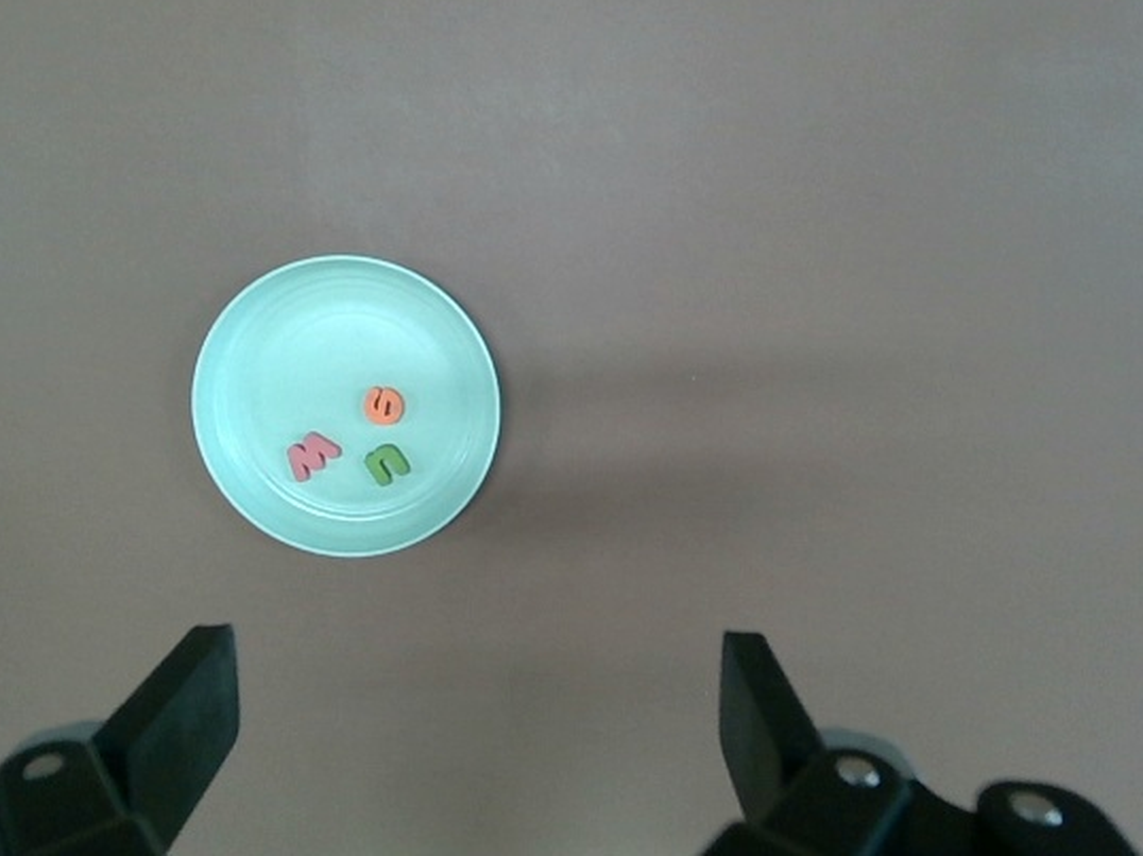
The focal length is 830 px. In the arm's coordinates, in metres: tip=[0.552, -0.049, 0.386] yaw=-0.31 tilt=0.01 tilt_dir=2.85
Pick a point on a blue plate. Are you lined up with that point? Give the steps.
Blue plate: at (345, 394)
Spot straight below the gripper: (525, 371)
Offset right in the image ≈ -0.120 m
Offset up in the image ≈ -0.013 m
Image right, in the arm's axes = (cos(yaw), sin(yaw)) = (cos(-0.31), sin(-0.31)) = (0.952, -0.305)
Image up, in the arm's axes = (-sin(yaw), cos(yaw)) = (0.305, 0.952)
Move = offset right × image right + offset up × image up = -0.120 × (0.952, -0.305) + (-0.013) × (0.305, 0.952) = (-0.118, 0.024) m
Target = tip + move = (0.552, -0.049) + (-0.118, 0.024) = (0.434, -0.025) m
Distance to move = √((-0.118)² + 0.024²) = 0.120 m
Lined up (within 0.02 m)? 0.120 ≥ 0.02, so no
